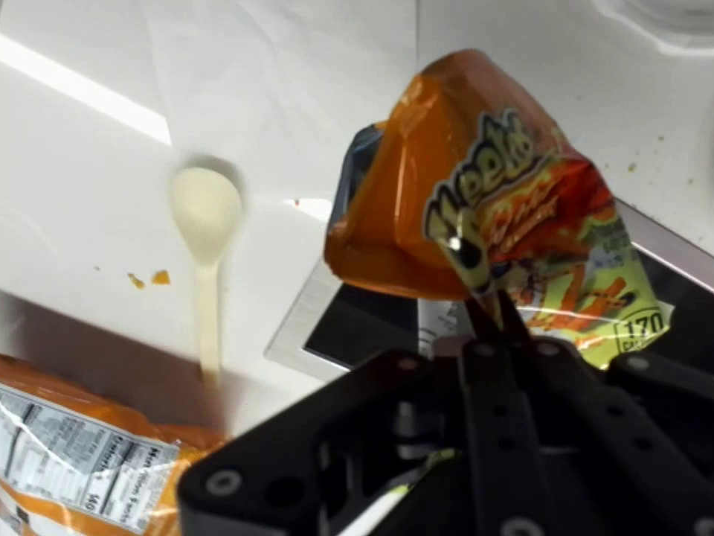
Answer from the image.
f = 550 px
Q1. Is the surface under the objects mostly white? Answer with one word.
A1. Yes

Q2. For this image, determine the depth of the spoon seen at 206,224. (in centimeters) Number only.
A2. 29.4

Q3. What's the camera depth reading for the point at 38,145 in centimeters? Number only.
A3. 27.9

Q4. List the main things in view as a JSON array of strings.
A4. ["crinkled Cheetos bag", "pale spoon", "orange package with a nutrition label", "black gripper", "flat black object with a silver edge", "orange crumbs"]

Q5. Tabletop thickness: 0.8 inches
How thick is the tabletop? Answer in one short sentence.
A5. The tabletop is 0.8 inches thick.

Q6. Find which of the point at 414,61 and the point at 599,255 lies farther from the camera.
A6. point at 414,61

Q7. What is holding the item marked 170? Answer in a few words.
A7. The black gripper

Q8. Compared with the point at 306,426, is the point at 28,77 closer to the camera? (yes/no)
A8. No.

